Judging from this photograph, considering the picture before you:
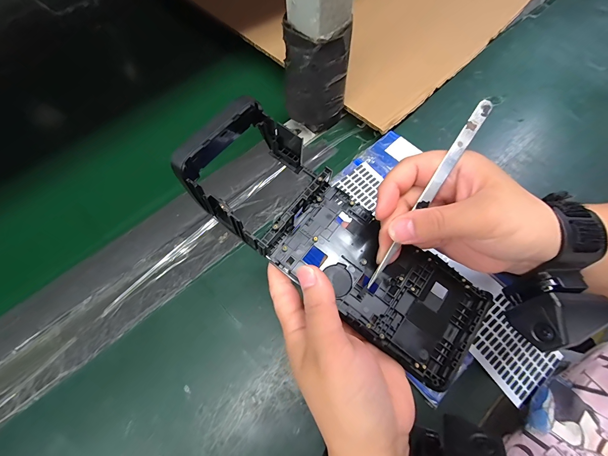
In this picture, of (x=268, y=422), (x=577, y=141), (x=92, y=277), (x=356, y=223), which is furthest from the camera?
(x=577, y=141)

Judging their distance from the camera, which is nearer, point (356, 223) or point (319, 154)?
point (356, 223)

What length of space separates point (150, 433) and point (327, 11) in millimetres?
365

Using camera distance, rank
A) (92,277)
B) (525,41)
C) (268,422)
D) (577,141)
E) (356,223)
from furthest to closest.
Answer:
1. (525,41)
2. (577,141)
3. (92,277)
4. (268,422)
5. (356,223)

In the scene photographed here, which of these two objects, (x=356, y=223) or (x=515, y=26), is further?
(x=515, y=26)

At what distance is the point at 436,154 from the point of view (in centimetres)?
18.8

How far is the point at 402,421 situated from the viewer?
163 mm

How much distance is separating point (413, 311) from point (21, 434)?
325 millimetres

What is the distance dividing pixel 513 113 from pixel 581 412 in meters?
0.324

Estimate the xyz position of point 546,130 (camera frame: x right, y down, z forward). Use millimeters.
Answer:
(296, -119, 360)

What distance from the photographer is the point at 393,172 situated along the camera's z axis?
187mm

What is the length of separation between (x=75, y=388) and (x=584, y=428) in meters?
0.389

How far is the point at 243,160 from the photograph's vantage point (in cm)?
35.2

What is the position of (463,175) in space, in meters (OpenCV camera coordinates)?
(0.097, -0.032, 0.179)

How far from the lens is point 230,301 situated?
0.278 meters

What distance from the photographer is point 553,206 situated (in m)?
0.187

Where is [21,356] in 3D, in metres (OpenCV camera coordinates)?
(-0.251, 0.115, 0.263)

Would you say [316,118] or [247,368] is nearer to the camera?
[247,368]

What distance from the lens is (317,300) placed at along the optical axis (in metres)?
0.169

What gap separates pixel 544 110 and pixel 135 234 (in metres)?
0.508

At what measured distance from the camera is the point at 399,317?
0.637 feet

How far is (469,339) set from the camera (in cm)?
18.6

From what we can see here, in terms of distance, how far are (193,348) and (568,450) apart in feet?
0.922
